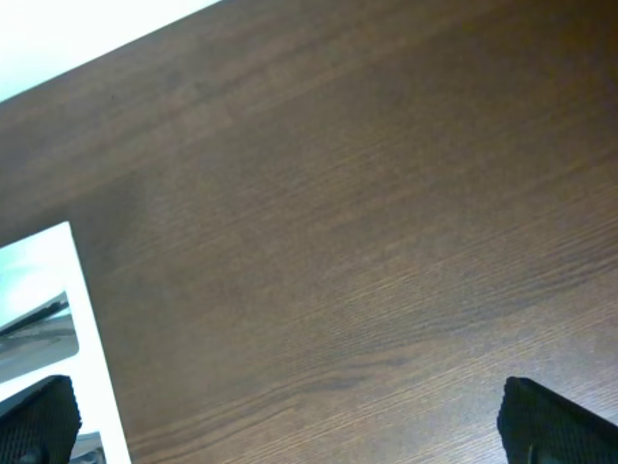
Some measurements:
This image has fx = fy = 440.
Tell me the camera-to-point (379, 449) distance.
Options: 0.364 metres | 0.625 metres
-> 0.364 metres
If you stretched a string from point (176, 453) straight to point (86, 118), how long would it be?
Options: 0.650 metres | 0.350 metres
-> 0.350 metres
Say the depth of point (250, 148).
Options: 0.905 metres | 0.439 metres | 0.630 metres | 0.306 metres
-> 0.439 metres
